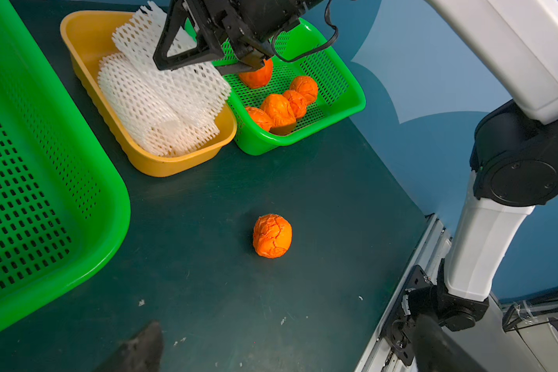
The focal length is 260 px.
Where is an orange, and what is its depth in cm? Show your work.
Pixel: (273, 232)
Endpoints: (253, 236), (291, 236)
Apparent span = 291 - 253 = 38 px
True span ≈ 5.7 cm
Depth = focal length · true span / apparent span = 260 · 5.7 / 38 = 39.0 cm
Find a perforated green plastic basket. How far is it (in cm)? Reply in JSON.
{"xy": [23, 197], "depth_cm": 28.0}
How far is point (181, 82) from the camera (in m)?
0.327
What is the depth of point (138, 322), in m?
0.287
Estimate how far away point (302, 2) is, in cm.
24.0
